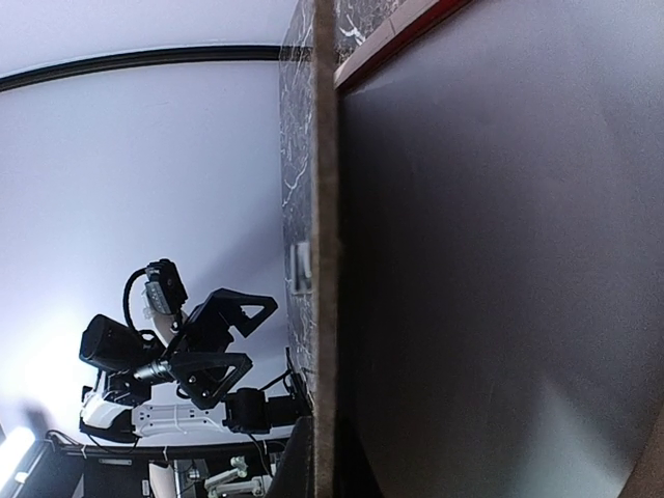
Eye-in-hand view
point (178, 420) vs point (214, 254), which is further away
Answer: point (214, 254)
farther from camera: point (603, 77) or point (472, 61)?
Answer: point (472, 61)
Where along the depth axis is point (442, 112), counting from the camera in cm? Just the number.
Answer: 15.6
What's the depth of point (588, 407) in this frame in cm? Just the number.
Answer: 8.1
